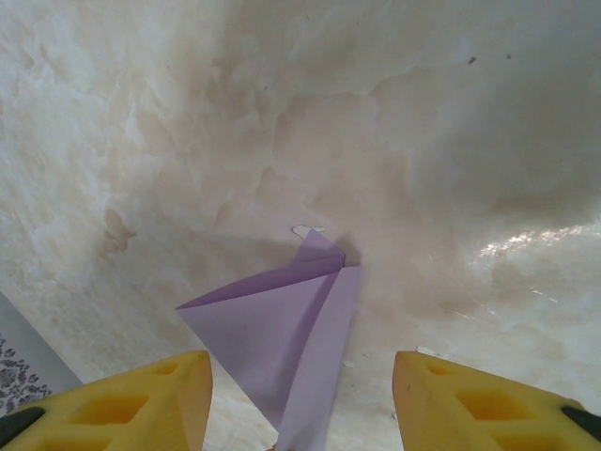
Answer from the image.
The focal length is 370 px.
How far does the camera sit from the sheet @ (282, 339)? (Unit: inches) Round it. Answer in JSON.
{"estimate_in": 7}

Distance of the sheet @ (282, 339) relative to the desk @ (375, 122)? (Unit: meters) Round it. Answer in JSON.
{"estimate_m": 0.10}

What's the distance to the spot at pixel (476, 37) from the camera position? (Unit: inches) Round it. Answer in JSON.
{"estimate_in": 4}

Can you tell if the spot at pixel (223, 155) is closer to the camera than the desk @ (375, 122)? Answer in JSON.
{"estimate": false}

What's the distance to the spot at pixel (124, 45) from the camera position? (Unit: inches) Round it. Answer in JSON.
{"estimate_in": 6}

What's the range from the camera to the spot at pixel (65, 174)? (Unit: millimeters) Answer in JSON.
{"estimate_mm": 252}

